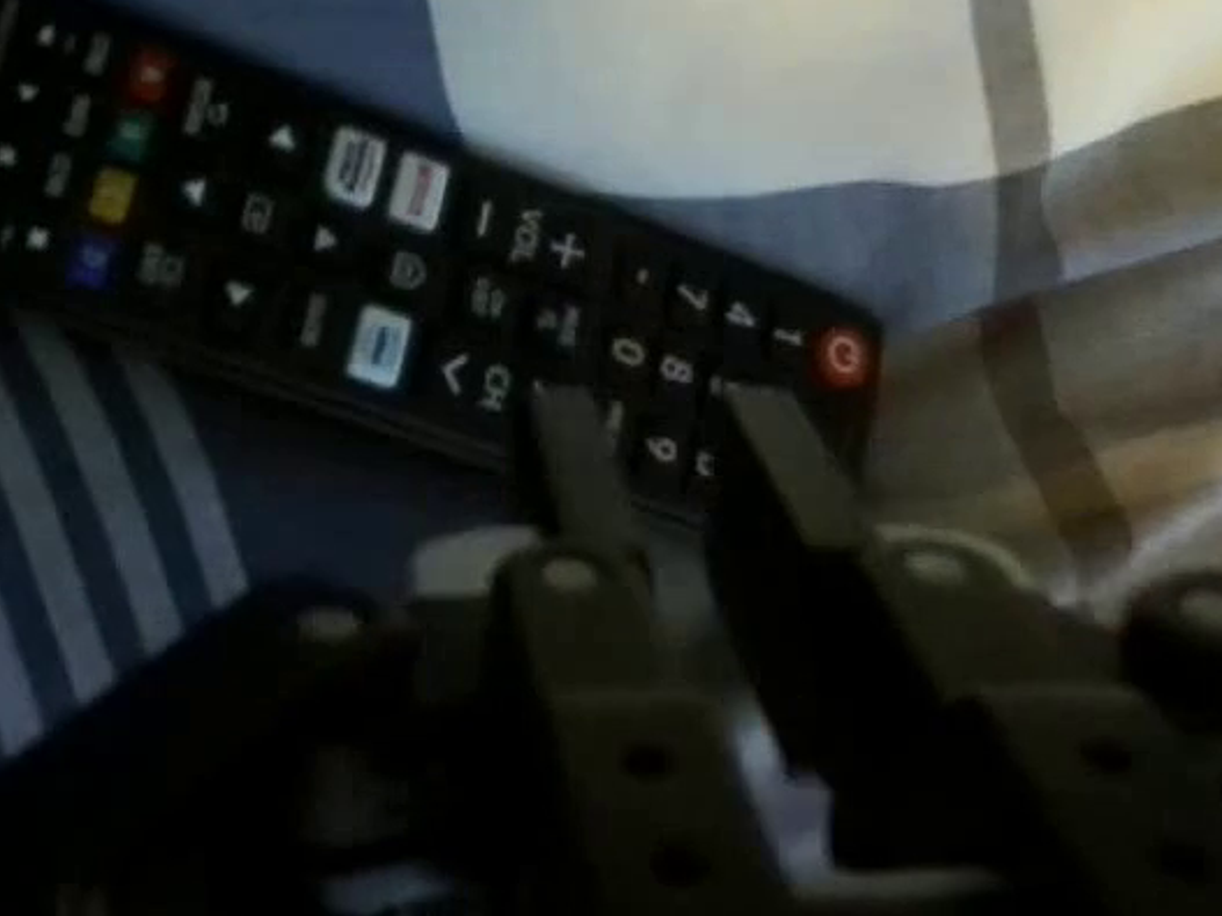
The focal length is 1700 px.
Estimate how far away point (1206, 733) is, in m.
0.11
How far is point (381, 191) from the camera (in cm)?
22.3
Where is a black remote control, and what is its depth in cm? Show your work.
Location: (17, 140)
Endpoints: (269, 389), (363, 110)
Size in the image = sqrt((363 - 269)^2 + (389 - 110)^2) = 294 px
Actual size ≈ 3.8 cm
Distance = focal length * actual size / size in the image = 1700 * 3.8 / 294 = 22.0 cm
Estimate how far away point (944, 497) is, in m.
0.26
